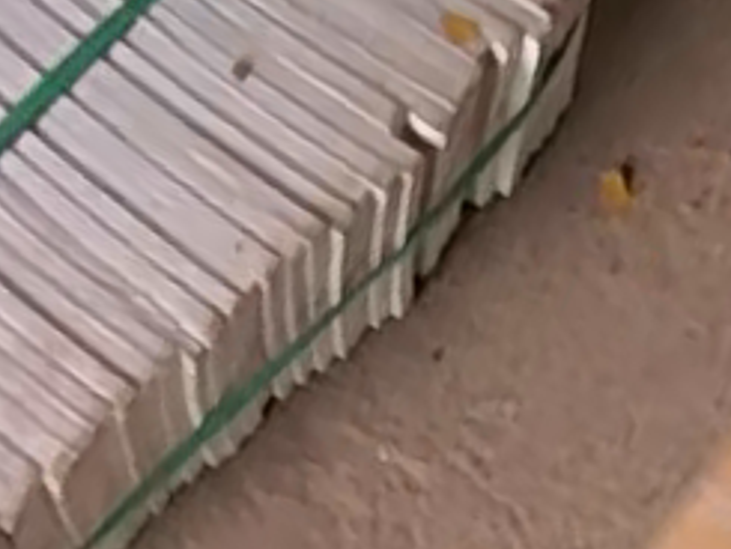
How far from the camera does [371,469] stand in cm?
87.1

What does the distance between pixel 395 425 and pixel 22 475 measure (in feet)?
0.67

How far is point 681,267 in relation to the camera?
913mm

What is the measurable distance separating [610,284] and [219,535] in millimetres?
226

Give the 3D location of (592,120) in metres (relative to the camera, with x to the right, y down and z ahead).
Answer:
(0.117, -0.080, 0.952)

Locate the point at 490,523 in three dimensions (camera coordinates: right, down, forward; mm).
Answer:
(58, 114, 862)

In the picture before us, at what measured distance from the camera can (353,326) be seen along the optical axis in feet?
2.90

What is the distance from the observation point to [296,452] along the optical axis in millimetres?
871

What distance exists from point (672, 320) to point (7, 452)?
0.34 metres

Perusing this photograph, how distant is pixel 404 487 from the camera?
868 millimetres

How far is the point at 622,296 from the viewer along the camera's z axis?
906mm

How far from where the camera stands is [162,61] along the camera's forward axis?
802 millimetres

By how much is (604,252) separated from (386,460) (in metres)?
0.15

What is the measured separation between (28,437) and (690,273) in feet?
1.14

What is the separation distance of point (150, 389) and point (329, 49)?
0.548 ft

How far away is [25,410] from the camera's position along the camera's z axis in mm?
745

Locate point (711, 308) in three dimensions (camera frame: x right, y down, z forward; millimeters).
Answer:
(168, 16, 903)

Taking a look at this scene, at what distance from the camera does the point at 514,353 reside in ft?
2.92
